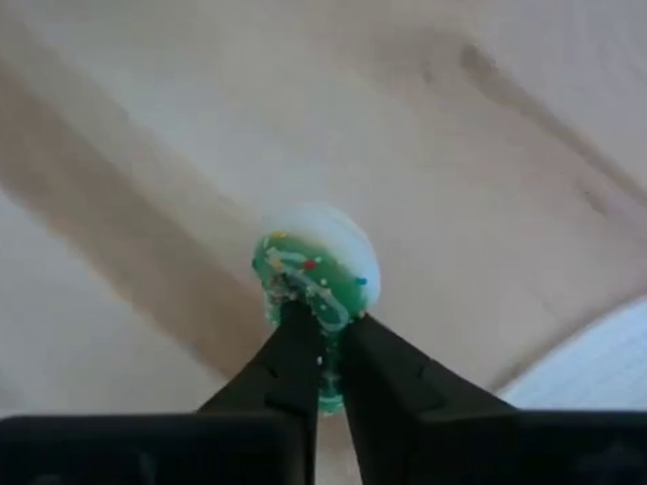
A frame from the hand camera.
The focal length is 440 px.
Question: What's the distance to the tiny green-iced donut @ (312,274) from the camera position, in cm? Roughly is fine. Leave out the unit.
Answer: 10

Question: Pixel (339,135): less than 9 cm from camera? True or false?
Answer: False

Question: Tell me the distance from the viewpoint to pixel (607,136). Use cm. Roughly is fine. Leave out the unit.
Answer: 15

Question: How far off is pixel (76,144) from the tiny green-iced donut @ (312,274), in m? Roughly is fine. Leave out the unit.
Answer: 0.09

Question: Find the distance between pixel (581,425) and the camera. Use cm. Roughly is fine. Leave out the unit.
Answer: 4

